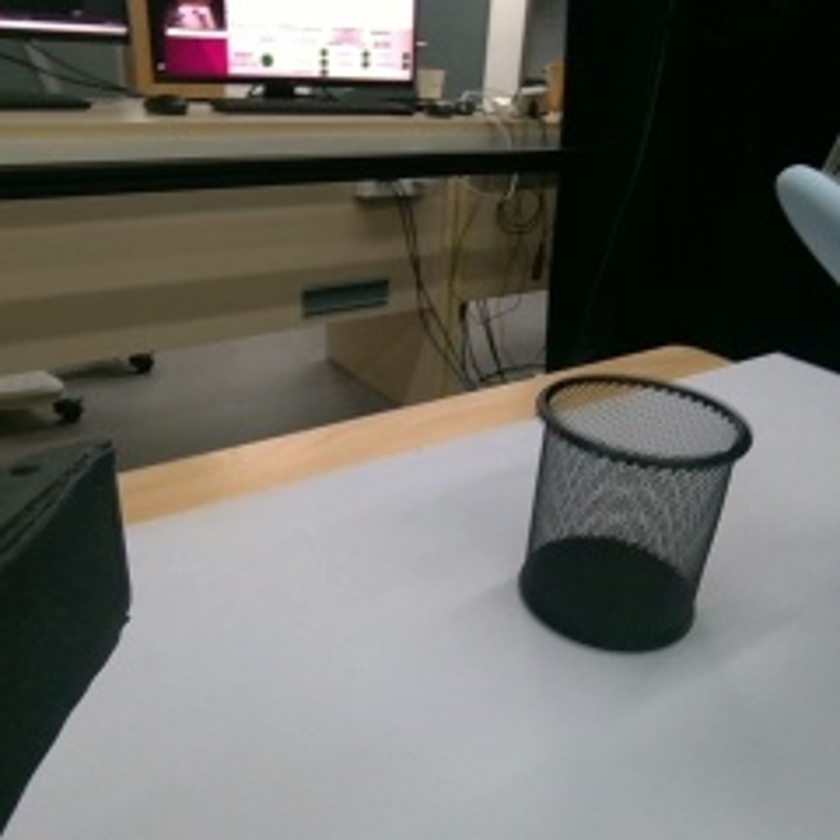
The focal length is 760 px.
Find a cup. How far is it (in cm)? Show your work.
Pixel: (663, 435)
Opposite edges: (618, 650), (650, 382)
Size in pixels = sqrt((650 - 618)^2 + (650 - 382)^2) = 270 px
Physical size: about 12.3 cm
Depth = focal length * physical size / size in pixels = 760 * 12.3 / 270 = 34.6 cm
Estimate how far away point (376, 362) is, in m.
2.072
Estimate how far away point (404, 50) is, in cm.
178.2
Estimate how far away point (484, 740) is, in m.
0.286
